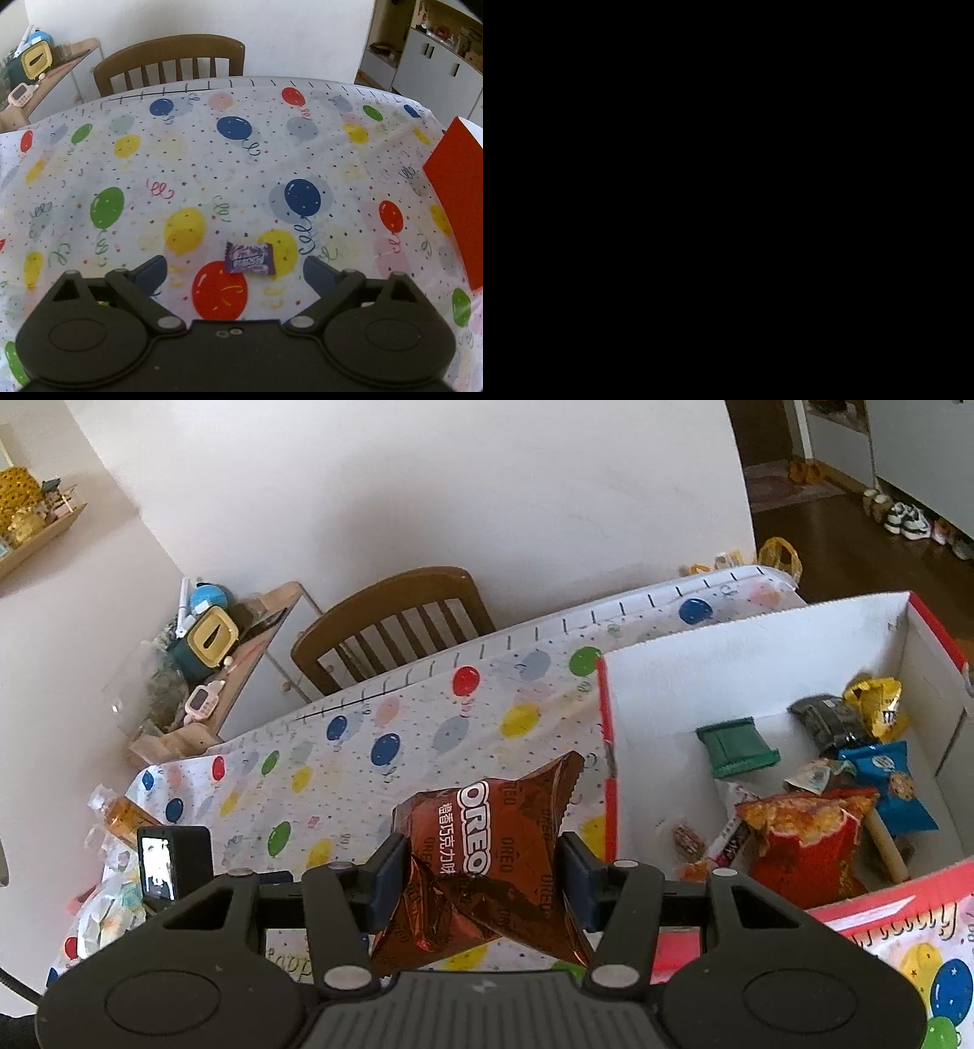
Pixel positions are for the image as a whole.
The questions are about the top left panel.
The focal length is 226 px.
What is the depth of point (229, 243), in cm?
18.4
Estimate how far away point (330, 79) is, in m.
1.001
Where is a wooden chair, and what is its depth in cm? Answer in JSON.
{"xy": [170, 49], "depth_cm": 51.4}
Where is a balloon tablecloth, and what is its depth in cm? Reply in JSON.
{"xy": [211, 157], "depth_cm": 24.9}
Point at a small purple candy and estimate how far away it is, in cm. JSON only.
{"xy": [249, 258], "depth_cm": 17.4}
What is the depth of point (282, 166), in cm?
24.2
